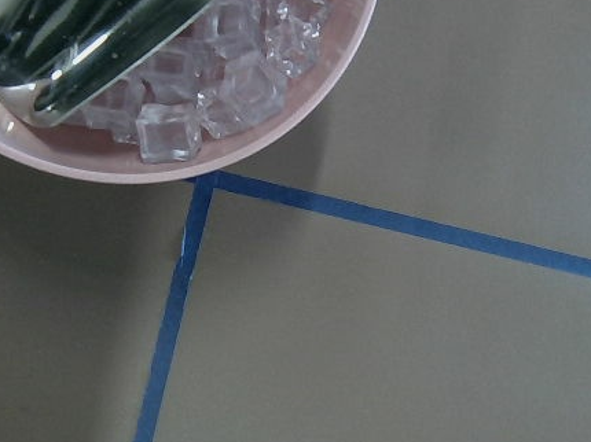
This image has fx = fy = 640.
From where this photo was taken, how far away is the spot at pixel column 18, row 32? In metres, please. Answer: 0.267 metres.
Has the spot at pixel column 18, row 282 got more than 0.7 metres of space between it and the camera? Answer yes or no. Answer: No.
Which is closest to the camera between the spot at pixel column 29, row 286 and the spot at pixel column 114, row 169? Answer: The spot at pixel column 114, row 169.
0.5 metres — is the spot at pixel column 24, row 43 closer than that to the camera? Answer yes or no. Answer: Yes.
